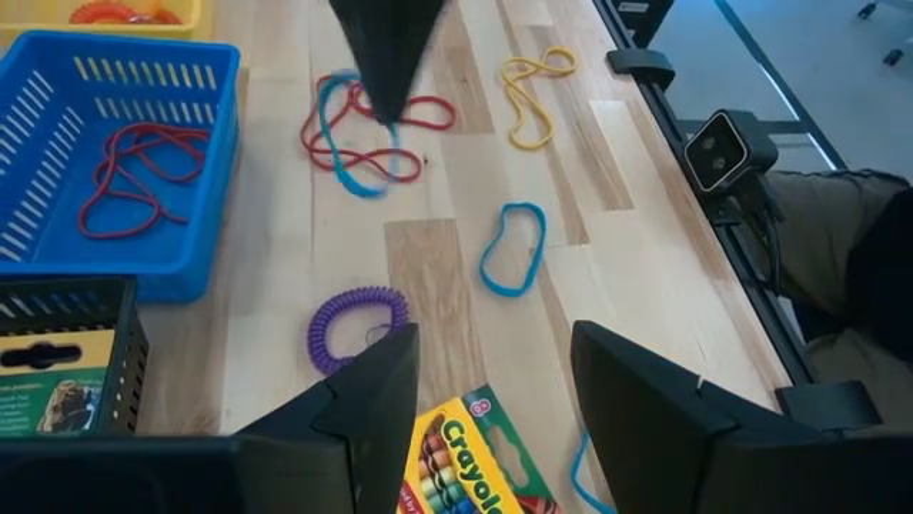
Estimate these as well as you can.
To line up with the purple coil, the gripper must shift left.
The gripper's vertical error to the blue basket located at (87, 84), expressed in its own frame, is 6 centimeters up.
The side-to-side move that centers the gripper on the Crayola crayon pack located at (458, 483) is 1 centimeter left.
Taken left-right from the claw, the blue basket is located 23 centimeters left.
The camera is separated from the purple coil by 26 centimeters.
